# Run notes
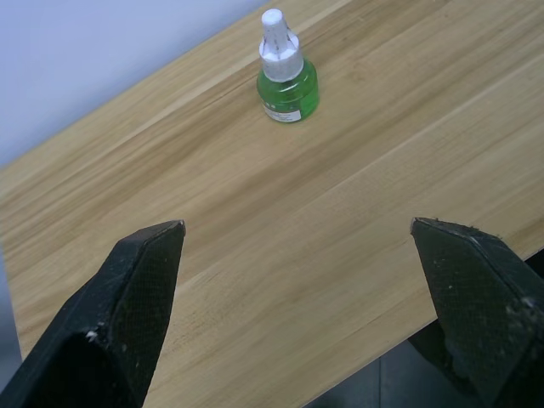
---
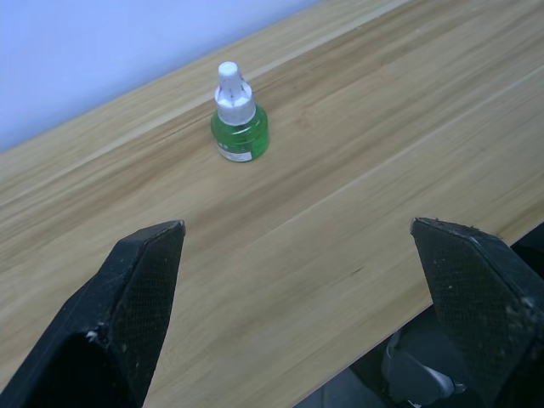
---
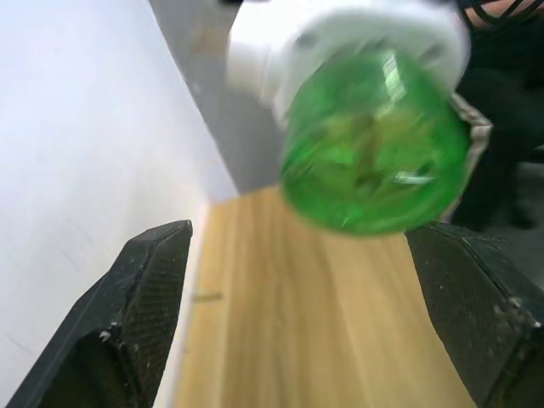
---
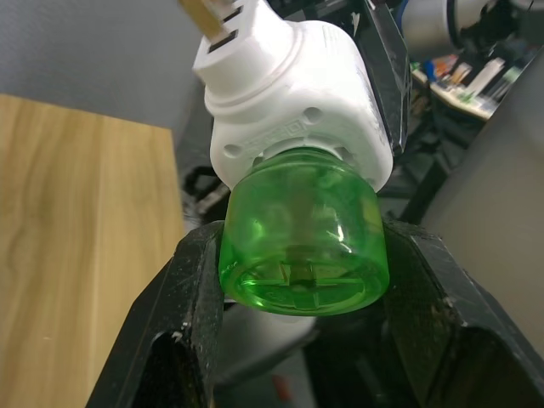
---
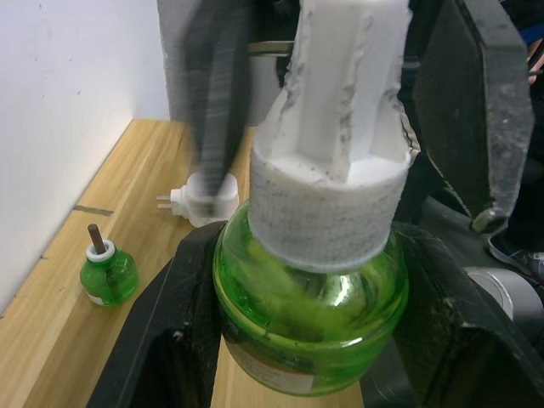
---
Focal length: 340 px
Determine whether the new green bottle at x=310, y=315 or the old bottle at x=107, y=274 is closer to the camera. The new green bottle.
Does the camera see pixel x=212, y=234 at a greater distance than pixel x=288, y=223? Yep
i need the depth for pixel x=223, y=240 Its depth is about 71 mm.
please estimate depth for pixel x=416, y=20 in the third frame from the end 91 mm.
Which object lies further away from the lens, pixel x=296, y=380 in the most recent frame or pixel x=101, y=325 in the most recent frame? I'd go with pixel x=101, y=325 in the most recent frame.
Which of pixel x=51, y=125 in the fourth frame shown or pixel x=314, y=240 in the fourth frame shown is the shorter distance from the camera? Going with pixel x=314, y=240 in the fourth frame shown.
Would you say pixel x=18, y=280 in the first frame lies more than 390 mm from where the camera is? Nope
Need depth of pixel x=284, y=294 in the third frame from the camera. 406 mm.
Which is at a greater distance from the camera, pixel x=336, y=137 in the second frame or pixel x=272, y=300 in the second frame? My answer is pixel x=336, y=137 in the second frame.
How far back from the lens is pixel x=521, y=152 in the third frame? About 847 mm from the camera.
